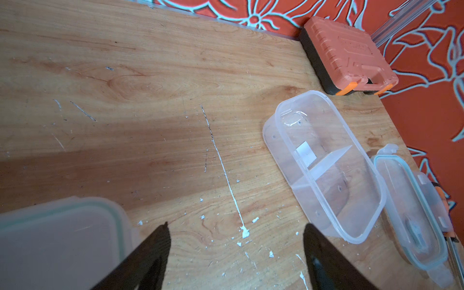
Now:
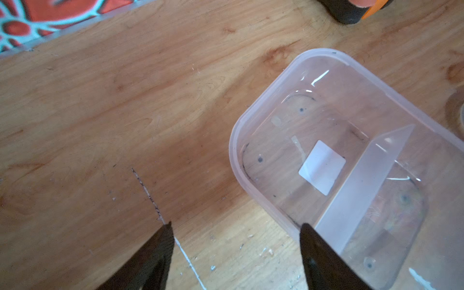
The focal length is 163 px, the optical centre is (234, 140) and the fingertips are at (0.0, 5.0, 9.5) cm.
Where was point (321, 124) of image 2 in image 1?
[307, 134]
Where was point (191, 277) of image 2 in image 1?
[224, 180]
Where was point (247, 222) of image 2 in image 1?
[261, 165]
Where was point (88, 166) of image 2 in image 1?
[174, 91]
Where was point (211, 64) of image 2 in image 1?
[257, 75]
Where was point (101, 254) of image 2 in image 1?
[171, 144]
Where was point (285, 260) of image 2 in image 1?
[277, 193]
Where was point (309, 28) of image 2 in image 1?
[310, 86]
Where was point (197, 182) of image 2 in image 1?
[237, 131]
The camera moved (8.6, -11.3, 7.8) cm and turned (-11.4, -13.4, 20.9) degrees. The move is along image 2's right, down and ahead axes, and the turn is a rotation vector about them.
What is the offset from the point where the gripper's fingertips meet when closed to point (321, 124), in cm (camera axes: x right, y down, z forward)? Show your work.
Same point in image 1: (307, 134)
Lens distortion: small
With the camera's turn undone = (307, 134) rotated by (11.4, 13.4, -20.9) degrees = (348, 59)
Parallax in y = 59 - 124 = -65 px
Pixels from centre = 59 - 140 = -81 px
Depth = (focal length * move down - pixels from centre * move ahead) / parallax = (163 * (-11.3) - (-81) * 7.8) / (-65) = (-1841.9 - (-631.8)) / (-65) = -1210.1 / (-65) = 18.6 cm
Right of the camera = (x - centre x) * depth / focal length = (321 - 234) * 18.6 / 163 = 9.9 cm
Down from the camera = (y - centre y) * depth / focal length = (124 - 140) * 18.6 / 163 = -1.8 cm
Offset = (right, down, depth) - fingertips = (9.9, -1.8, 18.6) - (0.0, 5.0, 9.5) = (9.9, -6.8, 9.1) cm
Between the fingers? no
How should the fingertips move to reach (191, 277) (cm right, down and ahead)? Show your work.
Same point in image 1: (224, 180)
Lens distortion: small
With the camera's turn undone = (224, 180) rotated by (11.4, 13.4, -20.9) degrees = (271, 142)
Parallax in y = 142 - 277 = -135 px
Pixels from centre = 142 - 140 = 2 px
Depth = (focal length * move down - pixels from centre * move ahead) / parallax = (163 * (-11.3) - 2 * 7.8) / (-135) = (-1841.9 - 15.6) / (-135) = -1857.5 / (-135) = 13.8 cm
Right of the camera: about -3.7 cm
Down from the camera: about 10.9 cm
Offset = (right, down, depth) - fingertips = (-3.7, 10.9, 13.8) - (0.0, 5.0, 9.5) = (-3.7, 5.9, 4.3) cm
Between the fingers? no
